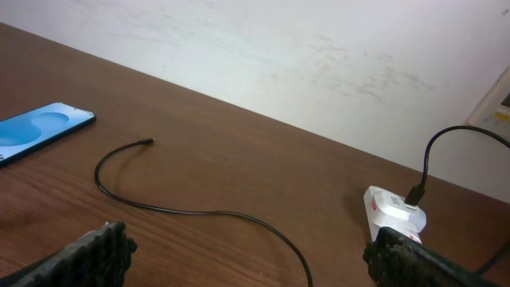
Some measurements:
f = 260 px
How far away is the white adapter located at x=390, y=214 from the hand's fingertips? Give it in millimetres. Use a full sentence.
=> The straight-line distance between the gripper tips and the white adapter located at x=390, y=214 is 313 mm.
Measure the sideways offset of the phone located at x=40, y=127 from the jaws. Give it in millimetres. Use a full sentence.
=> Lining my fingers up with the phone located at x=40, y=127 takes a sideways move of 304 mm to the left.
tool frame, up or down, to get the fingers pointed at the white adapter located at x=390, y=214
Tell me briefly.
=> Go down.
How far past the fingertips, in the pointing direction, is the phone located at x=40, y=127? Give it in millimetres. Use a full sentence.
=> The gripper's remaining advance to be level with the phone located at x=40, y=127 is 266 mm.
